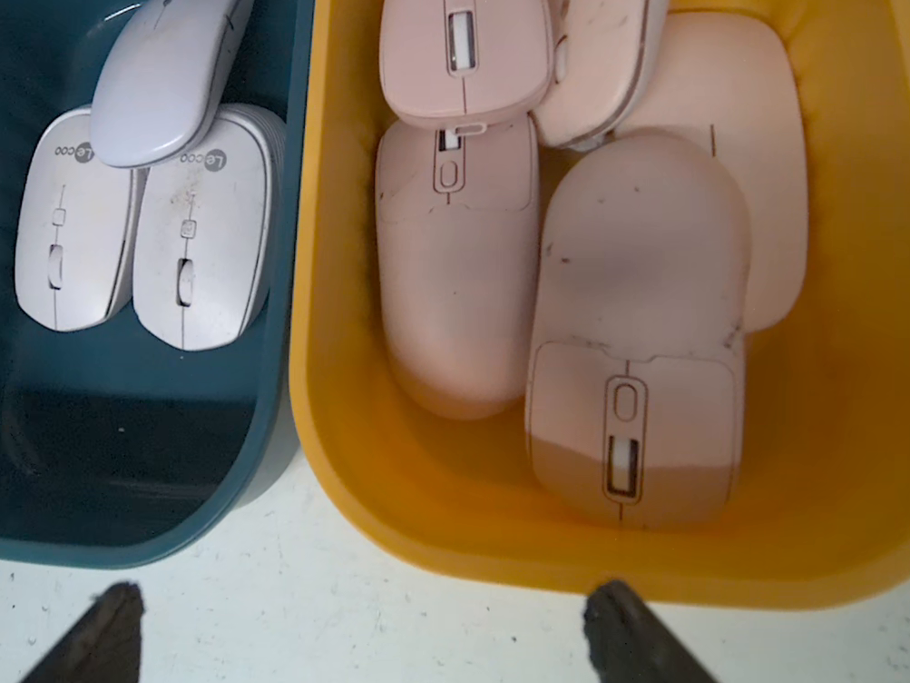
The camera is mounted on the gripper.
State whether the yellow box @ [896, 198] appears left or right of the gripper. right
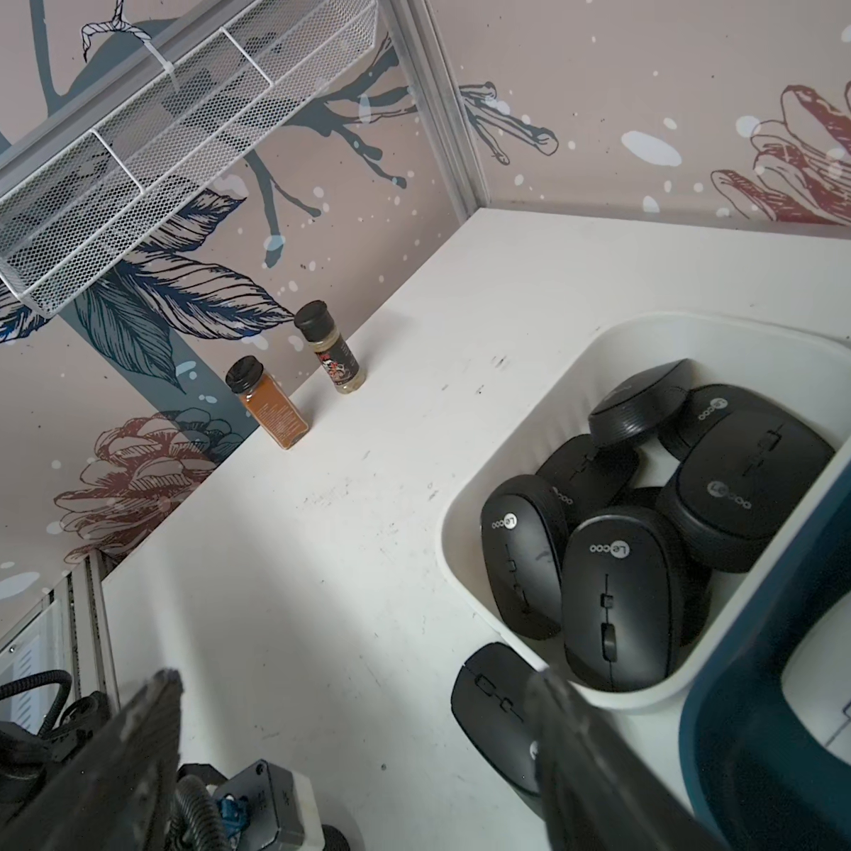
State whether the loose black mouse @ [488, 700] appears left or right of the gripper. right
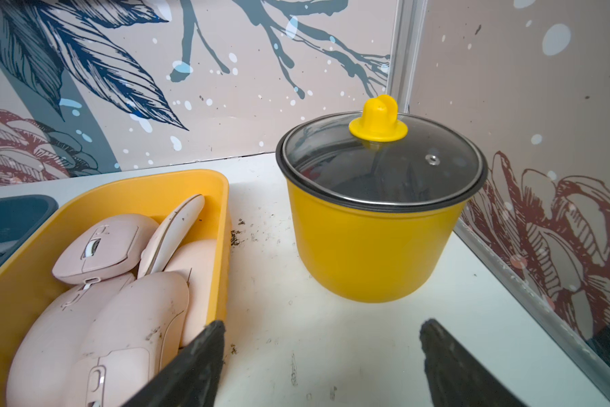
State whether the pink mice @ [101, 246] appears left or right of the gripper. left
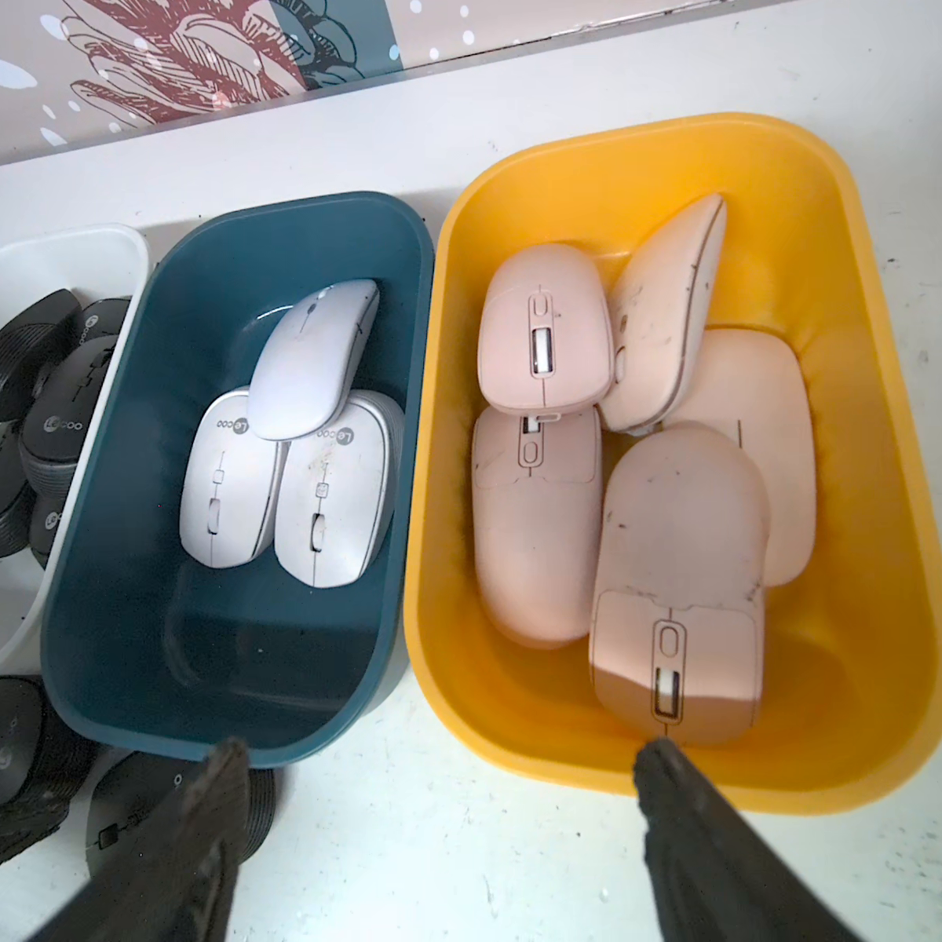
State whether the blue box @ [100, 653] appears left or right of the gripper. left
